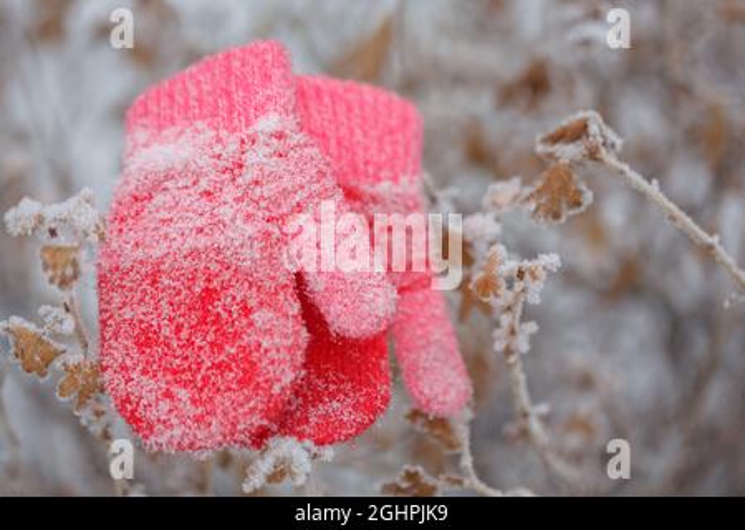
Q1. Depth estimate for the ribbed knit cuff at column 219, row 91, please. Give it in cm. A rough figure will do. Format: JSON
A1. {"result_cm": 50}

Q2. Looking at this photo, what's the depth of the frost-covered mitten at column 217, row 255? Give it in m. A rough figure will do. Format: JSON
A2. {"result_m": 0.47}

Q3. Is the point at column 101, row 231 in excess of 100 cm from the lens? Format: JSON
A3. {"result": false}

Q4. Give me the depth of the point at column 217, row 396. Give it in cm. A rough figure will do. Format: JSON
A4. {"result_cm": 46}

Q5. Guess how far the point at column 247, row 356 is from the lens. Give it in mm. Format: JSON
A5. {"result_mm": 457}

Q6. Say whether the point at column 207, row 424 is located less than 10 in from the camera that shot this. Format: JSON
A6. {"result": false}

